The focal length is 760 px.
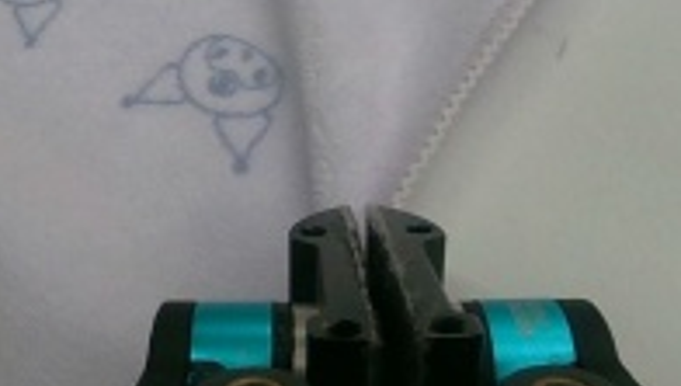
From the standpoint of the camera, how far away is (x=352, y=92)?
11.9 cm

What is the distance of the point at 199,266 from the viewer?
4.20 inches

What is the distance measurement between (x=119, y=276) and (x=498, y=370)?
0.056m

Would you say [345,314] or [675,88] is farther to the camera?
[675,88]

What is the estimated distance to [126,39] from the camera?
0.453 feet

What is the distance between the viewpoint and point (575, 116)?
132 mm

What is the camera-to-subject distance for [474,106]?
0.120m

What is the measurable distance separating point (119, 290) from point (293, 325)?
3.3 cm

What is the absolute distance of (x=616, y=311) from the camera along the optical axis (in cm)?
11.4

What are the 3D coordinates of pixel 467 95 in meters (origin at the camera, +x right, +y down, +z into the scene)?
(0.019, -0.015, 0.119)

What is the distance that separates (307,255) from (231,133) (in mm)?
36

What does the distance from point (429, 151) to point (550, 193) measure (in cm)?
2.5

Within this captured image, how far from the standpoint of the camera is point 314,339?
0.248 ft

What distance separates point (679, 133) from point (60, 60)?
0.108m

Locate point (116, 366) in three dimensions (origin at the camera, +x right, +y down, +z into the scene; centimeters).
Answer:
(-3.0, 2.3, 9.8)

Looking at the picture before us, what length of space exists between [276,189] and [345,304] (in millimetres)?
37

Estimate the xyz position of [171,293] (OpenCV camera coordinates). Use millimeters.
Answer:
(-24, 14, 104)

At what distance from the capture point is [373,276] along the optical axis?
3.71 inches

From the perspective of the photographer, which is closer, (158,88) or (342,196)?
(342,196)

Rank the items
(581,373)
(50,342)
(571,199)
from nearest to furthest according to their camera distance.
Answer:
(581,373), (50,342), (571,199)

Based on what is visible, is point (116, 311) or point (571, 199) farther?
point (571, 199)

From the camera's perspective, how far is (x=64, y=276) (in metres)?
0.105

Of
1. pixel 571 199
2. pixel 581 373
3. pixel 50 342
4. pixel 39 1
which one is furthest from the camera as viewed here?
pixel 39 1
